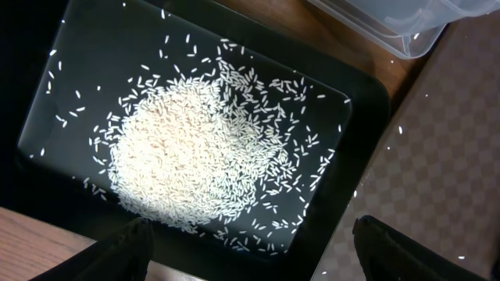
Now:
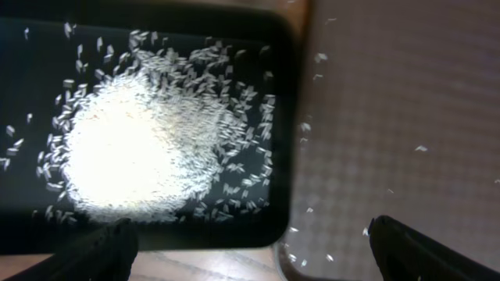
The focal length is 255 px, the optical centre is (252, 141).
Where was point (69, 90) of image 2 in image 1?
[141, 76]
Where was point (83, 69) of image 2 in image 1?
[162, 59]
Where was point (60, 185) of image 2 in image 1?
[103, 162]
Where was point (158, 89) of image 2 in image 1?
[225, 105]
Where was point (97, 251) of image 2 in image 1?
on the gripper
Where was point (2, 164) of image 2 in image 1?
[60, 124]
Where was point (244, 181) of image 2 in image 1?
[272, 223]
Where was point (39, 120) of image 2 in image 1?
[104, 95]
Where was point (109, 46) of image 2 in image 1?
[195, 46]
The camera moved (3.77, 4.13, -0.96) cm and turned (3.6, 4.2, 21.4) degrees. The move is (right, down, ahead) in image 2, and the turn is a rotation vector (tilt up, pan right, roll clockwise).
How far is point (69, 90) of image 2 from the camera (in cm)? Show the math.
Same point in image 1: (141, 76)
Lens distortion: small
Corrected for the turn = (141, 76) rotated by (-3.6, -4.2, -21.4) degrees = (106, 140)
Disparity in y = 140 - 90 = 50 px
Pixels from centre = 140 - 141 = -1 px
Depth = (focal length * move down - pixels from centre * move ahead) / disparity = (255 * 4.13 - (-1) * (-0.96)) / 50 = (1053.15 - 0.96) / 50 = 1052.19 / 50 = 21.0 cm
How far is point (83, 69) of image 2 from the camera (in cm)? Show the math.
Same point in image 1: (162, 59)
Lens distortion: small
Corrected for the turn = (162, 59) rotated by (-3.6, -4.2, -21.4) degrees = (121, 116)
Disparity in y = 116 - 69 = 47 px
Pixels from centre = 116 - 141 = -25 px
Depth = (focal length * move down - pixels from centre * move ahead) / disparity = (255 * 4.13 - (-25) * (-0.96)) / 47 = (1053.15 - 24) / 47 = 1029.15 / 47 = 21.9 cm
